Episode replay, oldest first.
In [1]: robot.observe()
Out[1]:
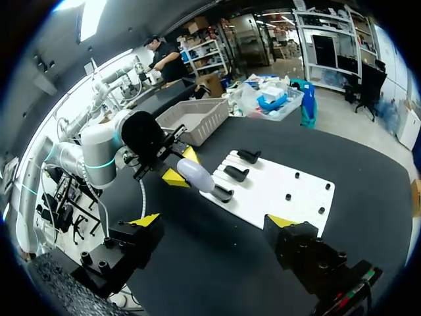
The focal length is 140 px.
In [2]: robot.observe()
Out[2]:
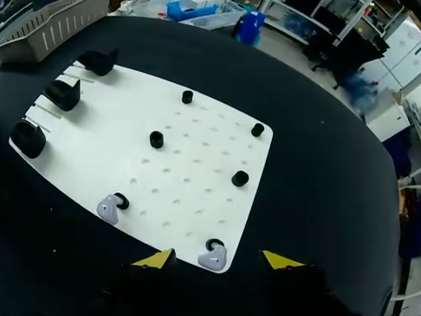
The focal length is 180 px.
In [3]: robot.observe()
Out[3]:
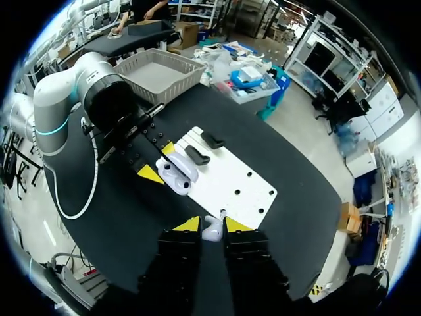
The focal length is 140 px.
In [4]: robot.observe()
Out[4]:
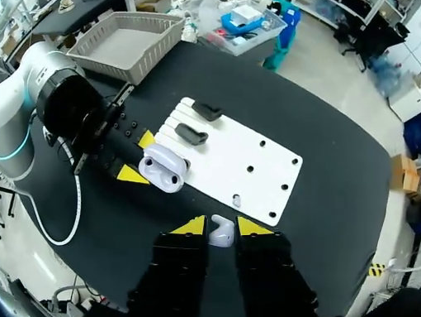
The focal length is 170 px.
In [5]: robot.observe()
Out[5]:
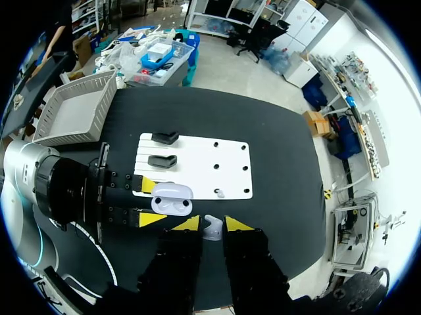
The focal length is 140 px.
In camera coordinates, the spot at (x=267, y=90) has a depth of 1.762 meters.
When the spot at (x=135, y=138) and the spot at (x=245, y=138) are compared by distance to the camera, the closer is the spot at (x=135, y=138).
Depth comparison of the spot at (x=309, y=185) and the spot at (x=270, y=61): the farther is the spot at (x=270, y=61).
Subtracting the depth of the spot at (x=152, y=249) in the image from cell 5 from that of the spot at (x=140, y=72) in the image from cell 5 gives 0.212 meters.
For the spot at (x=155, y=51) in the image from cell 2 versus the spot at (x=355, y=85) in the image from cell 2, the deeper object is the spot at (x=355, y=85) in the image from cell 2.
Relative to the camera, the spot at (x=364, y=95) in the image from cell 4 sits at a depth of 1.403 meters.
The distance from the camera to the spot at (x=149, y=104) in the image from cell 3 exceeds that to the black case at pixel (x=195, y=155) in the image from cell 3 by 0.078 meters.
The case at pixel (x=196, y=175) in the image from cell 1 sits 0.164 meters from the camera.
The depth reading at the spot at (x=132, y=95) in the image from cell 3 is 0.146 meters.
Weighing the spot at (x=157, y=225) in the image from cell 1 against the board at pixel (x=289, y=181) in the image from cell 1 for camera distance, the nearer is the spot at (x=157, y=225) in the image from cell 1.
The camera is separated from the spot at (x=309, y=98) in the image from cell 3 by 2.205 meters.
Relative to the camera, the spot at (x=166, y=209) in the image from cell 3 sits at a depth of 0.298 meters.
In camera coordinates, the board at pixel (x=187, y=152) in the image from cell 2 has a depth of 0.164 meters.
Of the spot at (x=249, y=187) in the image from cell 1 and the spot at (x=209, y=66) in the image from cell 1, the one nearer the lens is the spot at (x=249, y=187) in the image from cell 1.
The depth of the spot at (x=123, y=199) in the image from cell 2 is 0.125 meters.
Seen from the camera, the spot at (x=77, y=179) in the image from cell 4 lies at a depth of 0.303 meters.
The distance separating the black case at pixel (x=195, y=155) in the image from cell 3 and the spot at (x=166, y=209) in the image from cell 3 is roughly 0.145 meters.
